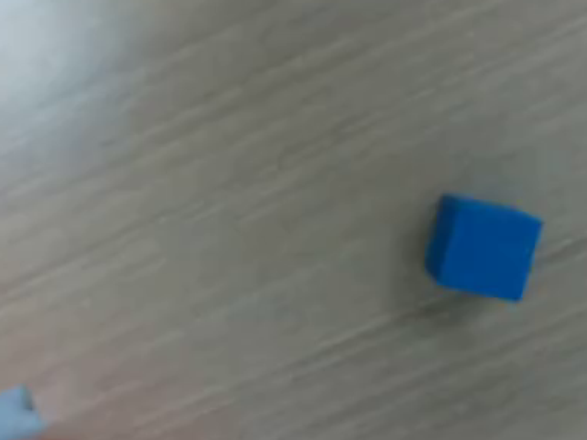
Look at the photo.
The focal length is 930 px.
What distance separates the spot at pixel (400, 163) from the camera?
29.0 cm
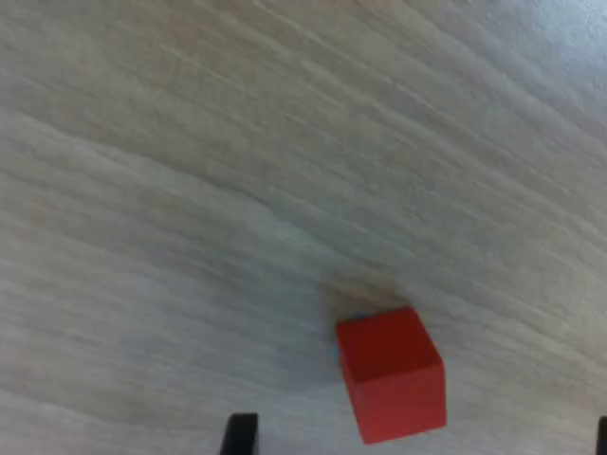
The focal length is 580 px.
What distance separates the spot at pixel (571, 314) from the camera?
19.3 cm
